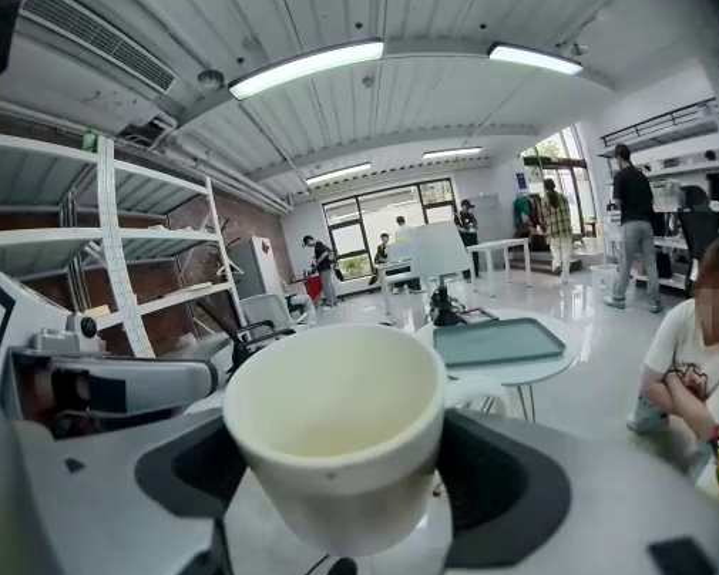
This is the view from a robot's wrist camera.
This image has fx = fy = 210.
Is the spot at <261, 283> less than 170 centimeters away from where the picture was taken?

no

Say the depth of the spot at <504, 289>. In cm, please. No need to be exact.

318 centimeters

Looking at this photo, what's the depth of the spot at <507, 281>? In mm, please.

3493 millimeters

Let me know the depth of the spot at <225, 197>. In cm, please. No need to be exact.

294 centimeters

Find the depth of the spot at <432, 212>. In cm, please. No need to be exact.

507 centimeters

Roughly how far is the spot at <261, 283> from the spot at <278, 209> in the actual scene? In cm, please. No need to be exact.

290 centimeters

